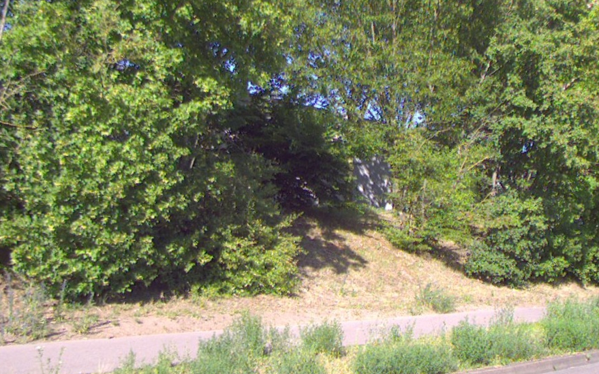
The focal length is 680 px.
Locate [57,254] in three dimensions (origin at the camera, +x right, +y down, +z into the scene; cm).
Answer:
(-360, 97, 996)

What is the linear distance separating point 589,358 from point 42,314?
26.4 feet

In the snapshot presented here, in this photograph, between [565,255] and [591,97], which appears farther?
[565,255]

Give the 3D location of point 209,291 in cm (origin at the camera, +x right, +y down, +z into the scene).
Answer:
(-162, 181, 1201)

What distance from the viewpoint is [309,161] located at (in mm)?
17297

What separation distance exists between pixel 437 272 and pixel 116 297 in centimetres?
931

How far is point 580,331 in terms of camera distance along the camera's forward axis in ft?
32.8

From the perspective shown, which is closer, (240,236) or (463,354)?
(463,354)

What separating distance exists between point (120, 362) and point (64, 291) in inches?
135

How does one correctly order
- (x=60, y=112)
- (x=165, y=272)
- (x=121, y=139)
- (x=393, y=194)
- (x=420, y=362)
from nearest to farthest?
(x=420, y=362) → (x=60, y=112) → (x=121, y=139) → (x=165, y=272) → (x=393, y=194)

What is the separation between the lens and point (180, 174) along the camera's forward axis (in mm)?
11386

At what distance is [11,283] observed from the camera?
405 inches

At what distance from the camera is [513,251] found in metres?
18.9

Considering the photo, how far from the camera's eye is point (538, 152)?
1804cm

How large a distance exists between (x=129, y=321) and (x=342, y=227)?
9.23 meters

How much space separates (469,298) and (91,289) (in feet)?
30.0

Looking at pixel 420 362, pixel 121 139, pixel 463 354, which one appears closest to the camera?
pixel 420 362

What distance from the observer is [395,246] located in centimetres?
1825

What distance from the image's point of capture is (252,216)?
13.2 metres

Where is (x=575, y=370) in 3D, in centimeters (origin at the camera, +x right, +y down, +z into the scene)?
(380, 243, 920)

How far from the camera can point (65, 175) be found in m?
9.67

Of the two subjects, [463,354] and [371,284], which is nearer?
[463,354]

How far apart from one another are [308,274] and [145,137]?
17.5 ft
